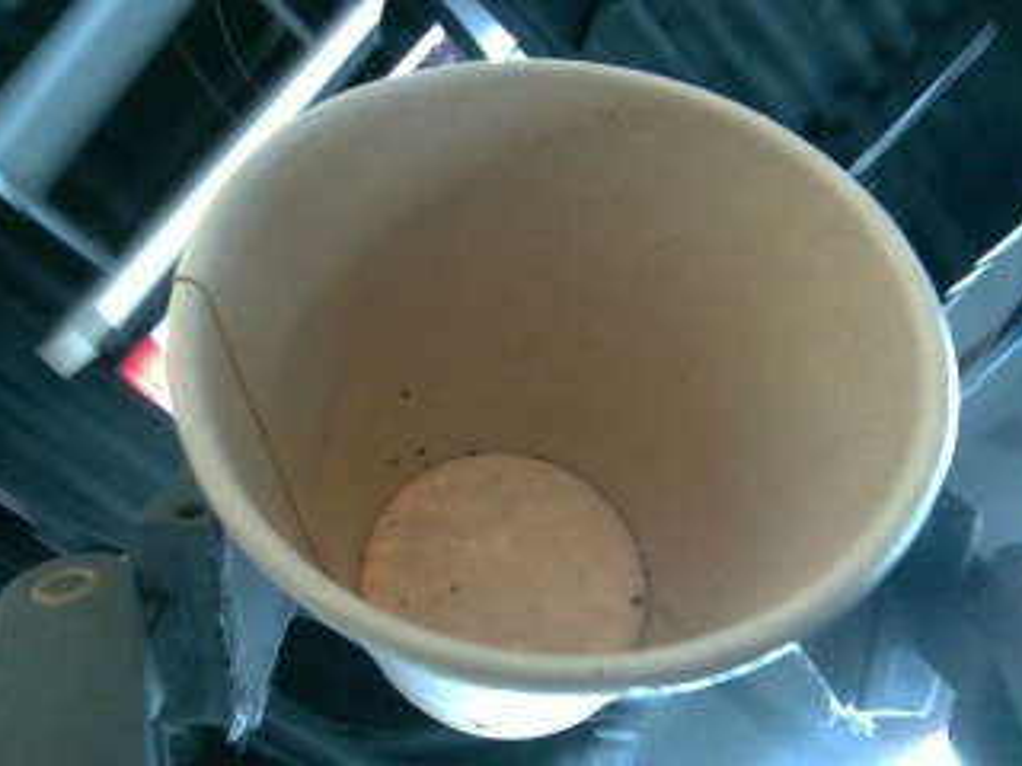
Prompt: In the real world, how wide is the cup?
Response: Approximately 6.9 cm.

